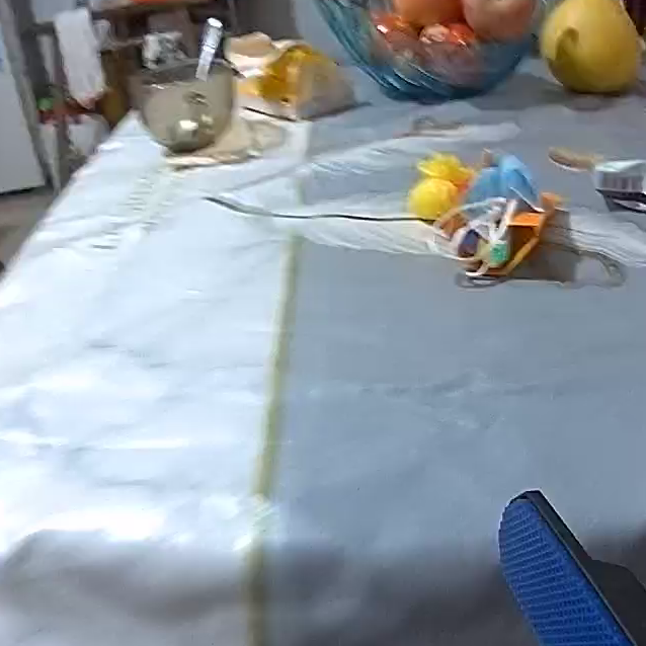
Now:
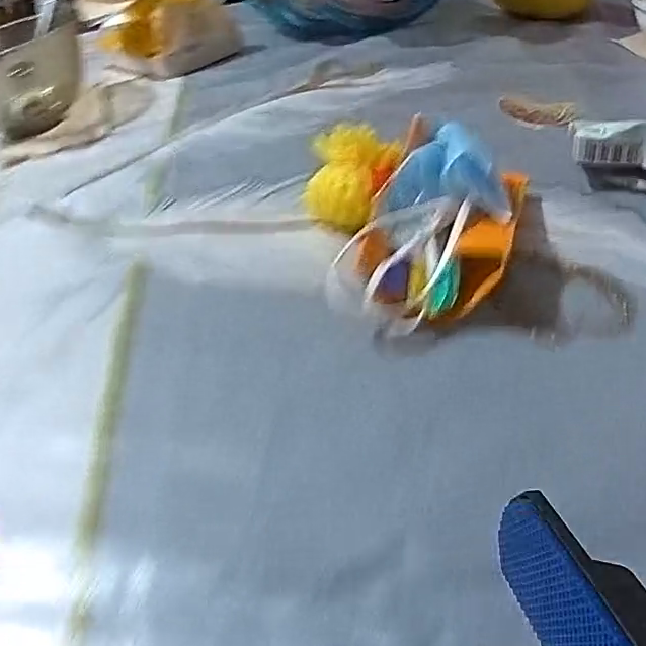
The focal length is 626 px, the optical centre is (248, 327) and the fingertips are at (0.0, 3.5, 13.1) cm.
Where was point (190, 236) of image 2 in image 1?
[331, 221]
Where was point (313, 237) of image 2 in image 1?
[417, 224]
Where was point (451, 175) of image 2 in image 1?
[507, 184]
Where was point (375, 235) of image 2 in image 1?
[456, 216]
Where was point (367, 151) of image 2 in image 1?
[452, 171]
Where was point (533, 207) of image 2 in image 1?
[562, 216]
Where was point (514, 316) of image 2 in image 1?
[544, 274]
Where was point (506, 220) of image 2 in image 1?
[539, 210]
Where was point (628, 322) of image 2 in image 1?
[621, 283]
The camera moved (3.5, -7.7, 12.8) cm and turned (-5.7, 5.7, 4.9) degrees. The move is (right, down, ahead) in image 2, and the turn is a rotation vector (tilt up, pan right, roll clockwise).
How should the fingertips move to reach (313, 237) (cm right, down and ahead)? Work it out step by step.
In image 1: (417, 224)
Lens distortion: small
With the camera's turn undone = (417, 224) rotated by (5.7, -5.7, -4.9) degrees = (343, 150)
Shift in y = 150 − 237 = -87 px
Pixels from centre = 150 − 327 = -177 px
Depth = (focal length × move down − pixels from centre × move ahead) ÷ shift = (626 × (-7.7) − (-177) × 12.8) ÷ (-87) = (-4820.2 − (-2265.6)) ÷ (-87) = -2554.6 ÷ (-87) = 29.4 cm
Right of the camera = (x − centre x) × depth ÷ focal length = (313 − 248) × 29.4 ÷ 626 = 3.1 cm
Down from the camera = (y − centre y) × depth ÷ focal length = (237 − 327) × 29.4 ÷ 626 = -4.2 cm
From the fingertips = (right, down, depth) − fingertips = (3.1, -4.2, 29.4) − (0.0, 3.5, 13.1) = (3.1, -7.7, 16.3) cm
Would the fingertips close on that exact spot? no
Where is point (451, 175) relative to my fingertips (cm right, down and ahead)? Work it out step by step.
In image 1: (507, 184)
Lens distortion: too large to triangulate
Depth by eye ≈ 22.5 cm
Right of the camera ≈ 7.7 cm
Down from the camera ≈ -5.8 cm
From the fingertips = (right, down, depth) − fingertips = (7.7, -5.8, 22.5) − (0.0, 3.5, 13.1) = (7.7, -9.3, 9.4) cm
Would the fingertips close on that exact spot? no
